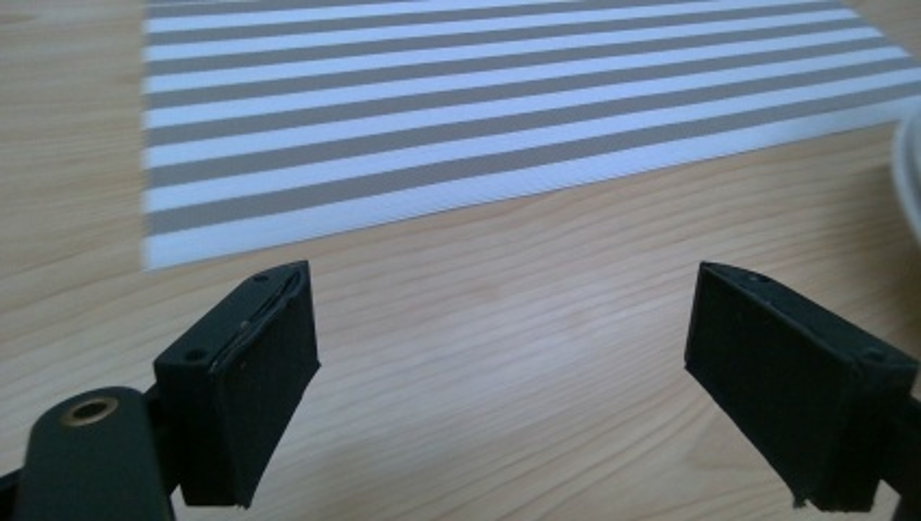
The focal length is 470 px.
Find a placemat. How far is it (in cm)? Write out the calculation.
Pixel: (489, 98)
Opposite edges: (146, 134), (819, 134)
Size in the image = 819 − 146 = 673 px
True size ≈ 33.1 cm
Distance = focal length × true size ÷ size in the image = 470 × 33.1 ÷ 673 = 23.1 cm
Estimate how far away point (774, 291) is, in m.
0.080
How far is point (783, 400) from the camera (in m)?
0.072
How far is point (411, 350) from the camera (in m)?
0.159
